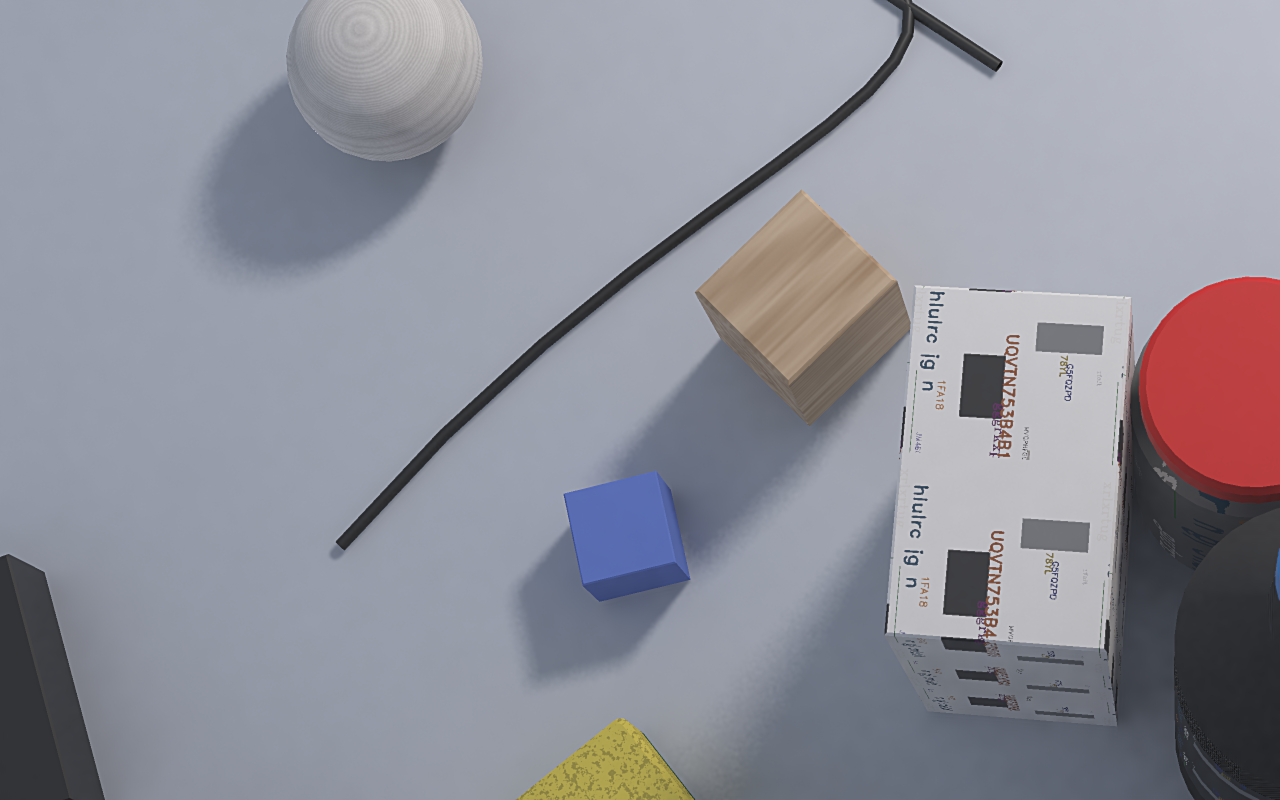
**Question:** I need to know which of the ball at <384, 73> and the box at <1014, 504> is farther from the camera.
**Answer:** the ball

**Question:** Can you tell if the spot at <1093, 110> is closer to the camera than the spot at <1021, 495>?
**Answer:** no

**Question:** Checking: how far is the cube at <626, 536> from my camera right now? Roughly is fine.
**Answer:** 996 mm

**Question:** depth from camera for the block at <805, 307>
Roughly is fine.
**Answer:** 975 mm

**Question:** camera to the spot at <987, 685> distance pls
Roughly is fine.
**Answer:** 925 mm

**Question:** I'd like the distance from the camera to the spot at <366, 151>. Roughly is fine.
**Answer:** 1036 mm

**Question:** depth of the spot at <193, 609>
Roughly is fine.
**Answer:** 1048 mm

